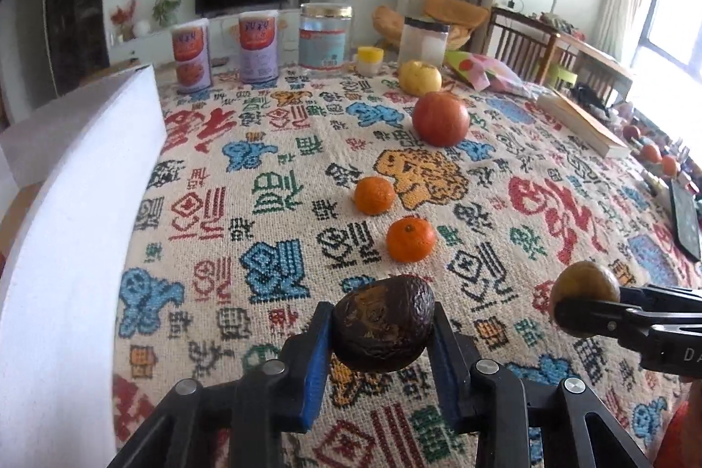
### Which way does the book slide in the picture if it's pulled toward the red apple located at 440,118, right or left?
Left.

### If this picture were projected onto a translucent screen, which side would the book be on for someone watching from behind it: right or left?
Left.

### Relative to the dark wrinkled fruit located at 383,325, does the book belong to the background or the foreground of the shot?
The background.

